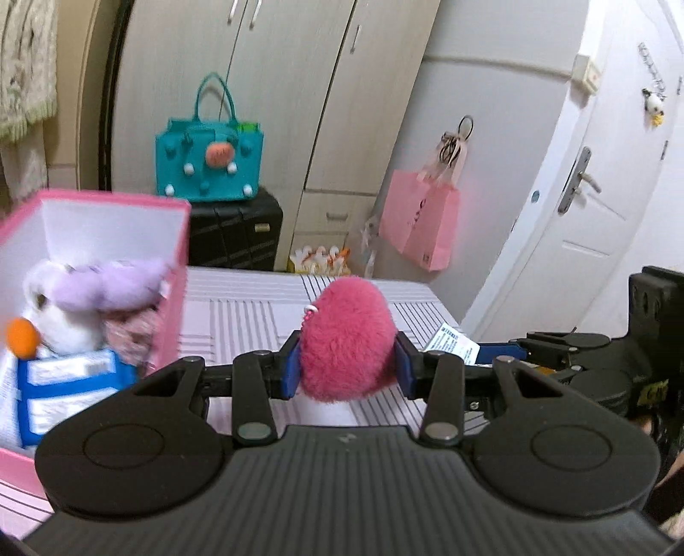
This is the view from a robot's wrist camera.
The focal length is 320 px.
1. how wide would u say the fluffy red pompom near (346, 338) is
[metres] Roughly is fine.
The fluffy red pompom near (346, 338): about 0.04 metres.
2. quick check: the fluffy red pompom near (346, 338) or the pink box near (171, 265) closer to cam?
The fluffy red pompom is closer to the camera.
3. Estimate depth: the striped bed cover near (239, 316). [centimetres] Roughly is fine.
Roughly 35 centimetres from the viewpoint.
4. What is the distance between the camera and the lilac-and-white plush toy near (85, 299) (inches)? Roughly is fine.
I'd estimate 7 inches.
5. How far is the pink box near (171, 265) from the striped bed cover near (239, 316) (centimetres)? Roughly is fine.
approx 14 centimetres
